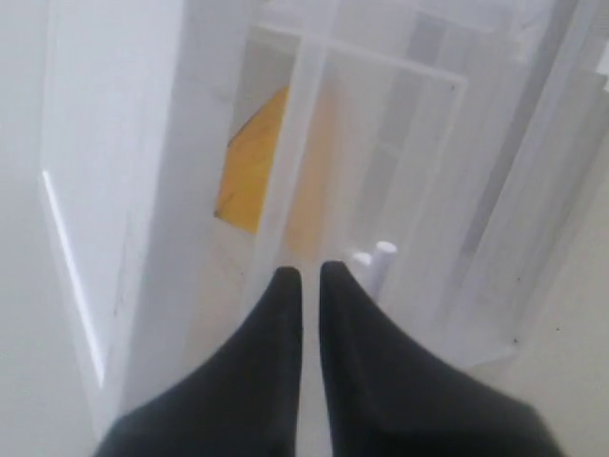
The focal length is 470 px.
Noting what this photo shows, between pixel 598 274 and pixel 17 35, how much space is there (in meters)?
0.386

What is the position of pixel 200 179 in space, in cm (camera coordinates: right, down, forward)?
(-3.1, -0.8, 14.2)

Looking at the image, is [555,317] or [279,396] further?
[555,317]

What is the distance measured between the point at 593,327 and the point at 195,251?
0.236 meters

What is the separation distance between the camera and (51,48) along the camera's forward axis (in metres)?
0.312

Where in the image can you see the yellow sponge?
(254, 162)

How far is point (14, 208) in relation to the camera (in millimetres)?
347

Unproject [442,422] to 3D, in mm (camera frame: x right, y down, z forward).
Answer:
(16, 25, 54)

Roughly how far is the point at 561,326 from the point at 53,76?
1.150 feet

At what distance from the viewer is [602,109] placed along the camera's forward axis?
0.858 ft

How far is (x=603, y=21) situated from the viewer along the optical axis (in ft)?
0.779

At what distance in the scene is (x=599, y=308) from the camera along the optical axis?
0.265 meters

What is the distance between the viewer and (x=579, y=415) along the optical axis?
0.269 m

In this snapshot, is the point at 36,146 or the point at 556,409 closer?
the point at 556,409

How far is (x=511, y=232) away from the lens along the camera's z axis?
11.29 inches

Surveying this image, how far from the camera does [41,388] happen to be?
0.403 metres

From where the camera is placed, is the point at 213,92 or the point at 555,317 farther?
the point at 555,317

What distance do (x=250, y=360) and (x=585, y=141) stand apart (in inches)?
10.32
